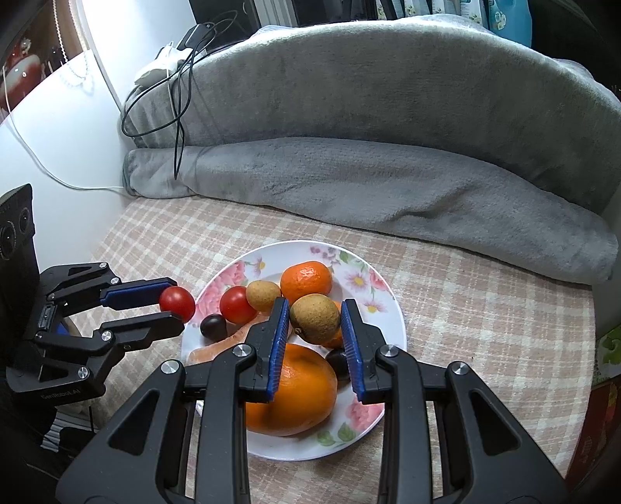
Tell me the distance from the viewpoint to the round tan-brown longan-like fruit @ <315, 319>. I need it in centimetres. Approx. 11.6 centimetres
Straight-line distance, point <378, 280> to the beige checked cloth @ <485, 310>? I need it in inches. Approx. 4.4 inches
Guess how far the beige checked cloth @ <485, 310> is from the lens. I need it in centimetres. Approx. 16.9 centimetres
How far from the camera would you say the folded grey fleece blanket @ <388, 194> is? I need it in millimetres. Approx. 223 millimetres
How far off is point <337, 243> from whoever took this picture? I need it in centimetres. Approx. 25.0 centimetres
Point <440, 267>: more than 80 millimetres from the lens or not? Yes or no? Yes
